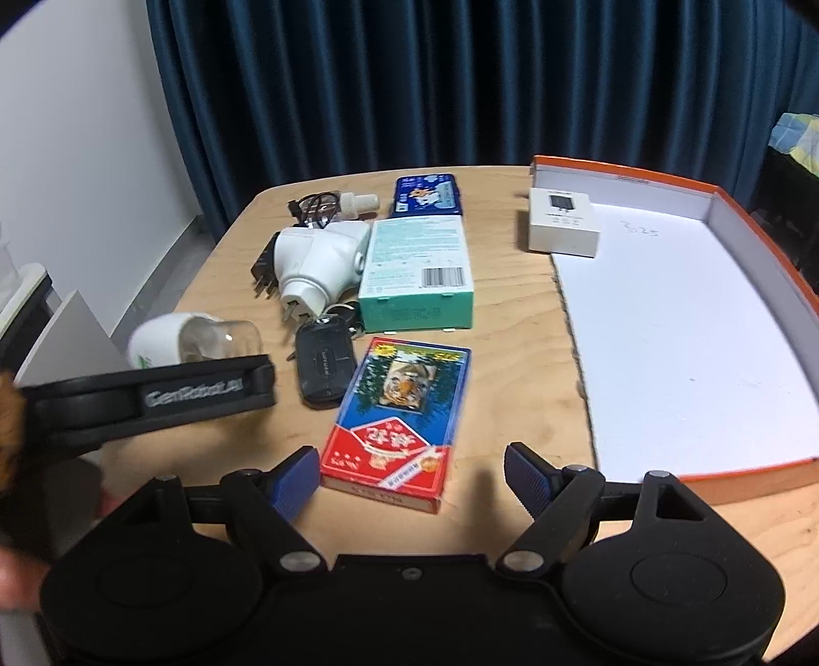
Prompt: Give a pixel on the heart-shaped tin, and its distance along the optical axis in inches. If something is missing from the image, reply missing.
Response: missing

Prompt: Give a pixel on a white adapter, and its distance along the optical axis in inches. If something is missing from the image, reply missing.
Response: 320,256, 8.7 in

Prompt: Locate the black key fob with one point. If something is missing from the image, reply missing.
Response: 325,361

Prompt: How far off is the blue tin from whoever took this picture (inches)? Leave out the unit. If something is missing from the image, reply missing.
Response: 10.6

Prompt: At which pixel can you see a small white charger box, and how far away, in inches? If something is missing from the image, reply missing.
Response: 563,228, 9.7 in

